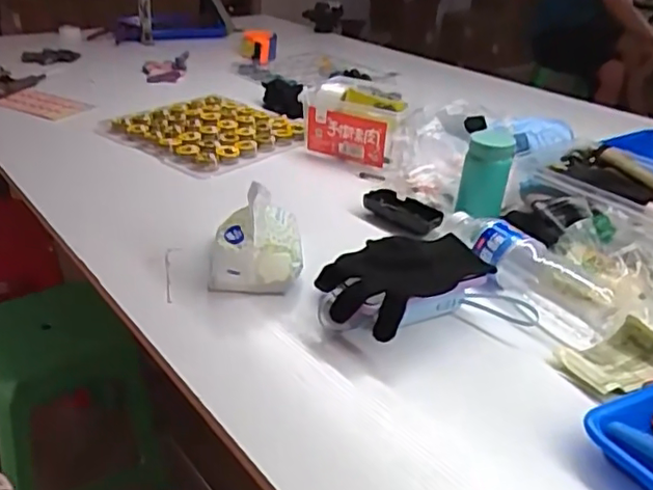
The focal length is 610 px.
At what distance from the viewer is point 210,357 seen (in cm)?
63.5

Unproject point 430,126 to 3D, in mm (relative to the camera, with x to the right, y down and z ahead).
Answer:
(150, -175, 926)

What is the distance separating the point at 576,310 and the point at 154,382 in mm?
708

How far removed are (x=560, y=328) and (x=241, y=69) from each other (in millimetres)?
1090

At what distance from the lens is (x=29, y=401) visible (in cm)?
106.7

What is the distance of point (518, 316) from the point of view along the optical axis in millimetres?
660

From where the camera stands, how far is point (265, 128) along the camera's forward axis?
114.5 cm

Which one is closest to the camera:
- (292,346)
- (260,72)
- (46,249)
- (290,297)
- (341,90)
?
(292,346)

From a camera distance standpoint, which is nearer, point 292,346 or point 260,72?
point 292,346

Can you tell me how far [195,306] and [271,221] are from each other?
139mm

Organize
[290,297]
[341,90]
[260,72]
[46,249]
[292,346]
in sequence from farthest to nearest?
[260,72]
[46,249]
[341,90]
[290,297]
[292,346]

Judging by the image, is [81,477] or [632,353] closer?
[632,353]

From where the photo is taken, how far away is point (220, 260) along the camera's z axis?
2.163 feet

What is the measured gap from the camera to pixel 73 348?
1057 millimetres

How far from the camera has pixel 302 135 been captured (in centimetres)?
113.3

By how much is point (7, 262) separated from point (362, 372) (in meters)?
1.03

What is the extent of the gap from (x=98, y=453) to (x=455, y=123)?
0.86 meters

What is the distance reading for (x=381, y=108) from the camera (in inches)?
40.13

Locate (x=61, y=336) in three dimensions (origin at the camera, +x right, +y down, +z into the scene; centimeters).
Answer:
(-48.2, 16.8, 107.0)

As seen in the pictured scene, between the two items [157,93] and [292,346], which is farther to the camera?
[157,93]

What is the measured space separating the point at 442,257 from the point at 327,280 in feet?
0.42

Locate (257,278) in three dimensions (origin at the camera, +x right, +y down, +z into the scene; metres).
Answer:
(-0.077, 0.037, 0.674)

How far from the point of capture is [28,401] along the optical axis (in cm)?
106.4
